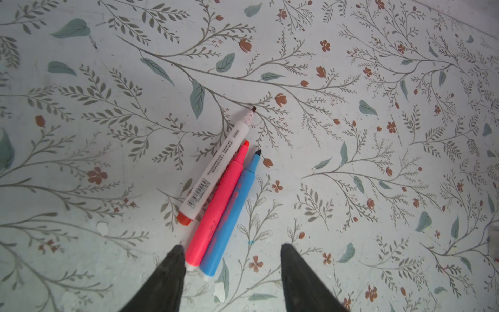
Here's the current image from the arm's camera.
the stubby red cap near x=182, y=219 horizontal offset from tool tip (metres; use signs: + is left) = 0.044
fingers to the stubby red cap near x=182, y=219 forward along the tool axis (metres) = 0.053
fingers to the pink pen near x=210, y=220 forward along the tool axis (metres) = 0.054
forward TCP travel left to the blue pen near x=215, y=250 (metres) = 0.042
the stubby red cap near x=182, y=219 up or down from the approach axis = down
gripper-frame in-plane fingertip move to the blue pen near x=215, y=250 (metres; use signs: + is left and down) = (0.016, 0.053)
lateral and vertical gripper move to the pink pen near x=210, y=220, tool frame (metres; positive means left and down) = (0.020, 0.032)
